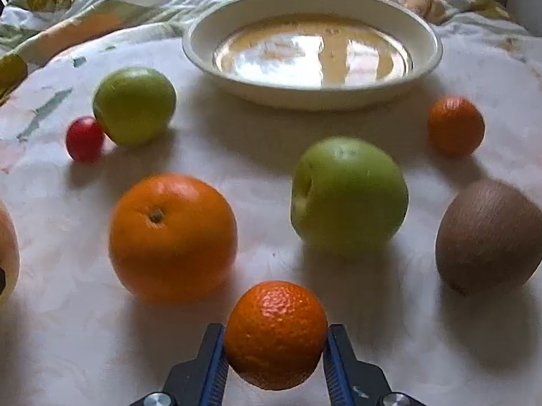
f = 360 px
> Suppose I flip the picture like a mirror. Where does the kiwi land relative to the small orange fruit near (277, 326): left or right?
left
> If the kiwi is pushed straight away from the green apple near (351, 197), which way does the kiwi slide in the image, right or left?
right
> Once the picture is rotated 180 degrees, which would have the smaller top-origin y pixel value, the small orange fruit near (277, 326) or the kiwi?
the small orange fruit
